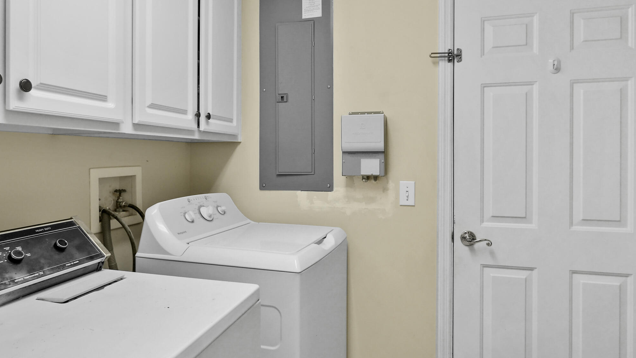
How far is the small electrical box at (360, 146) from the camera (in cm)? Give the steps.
Edges: (363, 112), (364, 181)
Physical size ≈ 32.5 cm
Size in pixels = √((364 - 363)² + (181 - 112)²) = 69 px
Focal length ≈ 390 px
Distance = focal length · physical size / size in pixels = 390 · 32.5 / 69 = 183.7 cm
